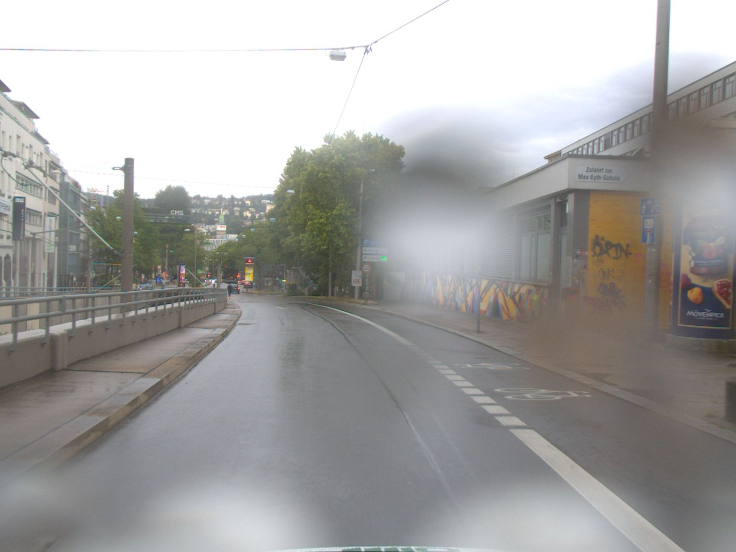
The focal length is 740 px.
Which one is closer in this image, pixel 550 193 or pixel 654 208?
pixel 654 208

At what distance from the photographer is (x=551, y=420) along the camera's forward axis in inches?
313

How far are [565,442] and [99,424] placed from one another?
4.41 meters

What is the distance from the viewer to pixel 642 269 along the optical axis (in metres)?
20.4

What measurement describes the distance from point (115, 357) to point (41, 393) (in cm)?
386

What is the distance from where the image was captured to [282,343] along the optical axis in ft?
58.4

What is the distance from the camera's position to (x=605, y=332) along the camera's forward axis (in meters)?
20.2

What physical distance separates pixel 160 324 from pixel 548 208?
502 inches

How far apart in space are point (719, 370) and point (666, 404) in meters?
4.50

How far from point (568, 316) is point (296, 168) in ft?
172

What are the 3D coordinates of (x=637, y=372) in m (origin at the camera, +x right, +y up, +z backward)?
(4.39, -1.49, -12.12)

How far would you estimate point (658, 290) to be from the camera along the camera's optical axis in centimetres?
2046

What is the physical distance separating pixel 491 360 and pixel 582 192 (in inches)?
327

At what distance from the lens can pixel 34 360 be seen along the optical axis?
30.5ft

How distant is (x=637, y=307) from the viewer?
67.0ft

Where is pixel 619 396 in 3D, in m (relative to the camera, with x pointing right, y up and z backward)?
(3.29, -1.50, -9.74)

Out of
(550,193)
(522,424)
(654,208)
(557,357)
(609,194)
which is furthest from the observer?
(550,193)

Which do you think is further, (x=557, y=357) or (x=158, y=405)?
(x=557, y=357)

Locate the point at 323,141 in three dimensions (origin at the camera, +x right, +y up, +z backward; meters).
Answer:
(-3.72, 10.61, -61.33)

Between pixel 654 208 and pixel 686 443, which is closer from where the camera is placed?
pixel 686 443

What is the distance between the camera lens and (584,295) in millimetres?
20430

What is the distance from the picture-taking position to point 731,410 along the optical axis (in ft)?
26.3

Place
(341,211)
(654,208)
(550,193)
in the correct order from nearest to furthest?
(654,208) → (550,193) → (341,211)
